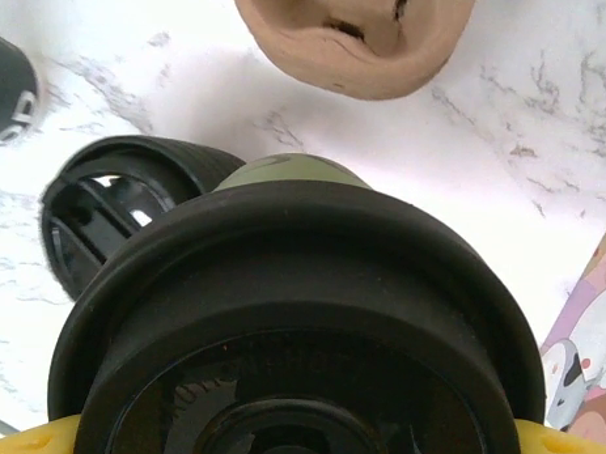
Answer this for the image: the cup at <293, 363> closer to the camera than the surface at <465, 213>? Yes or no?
yes
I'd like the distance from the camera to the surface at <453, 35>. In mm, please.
222 millimeters
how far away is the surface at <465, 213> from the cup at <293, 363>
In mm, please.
252 millimeters
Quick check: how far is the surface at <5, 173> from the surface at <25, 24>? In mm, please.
94 millimeters
